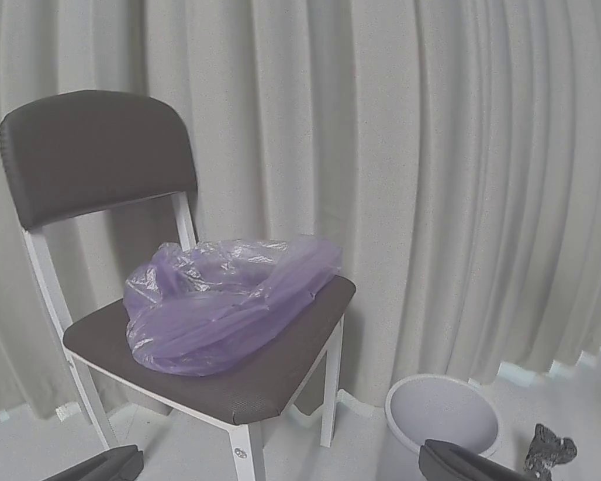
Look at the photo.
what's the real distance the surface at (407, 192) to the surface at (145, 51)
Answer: 65.3 cm
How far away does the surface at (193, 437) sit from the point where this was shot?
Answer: 63.4 cm
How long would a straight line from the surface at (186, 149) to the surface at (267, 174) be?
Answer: 18.6 cm
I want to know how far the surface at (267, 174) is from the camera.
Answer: 69.3 cm
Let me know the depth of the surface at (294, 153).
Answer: 61.0 cm
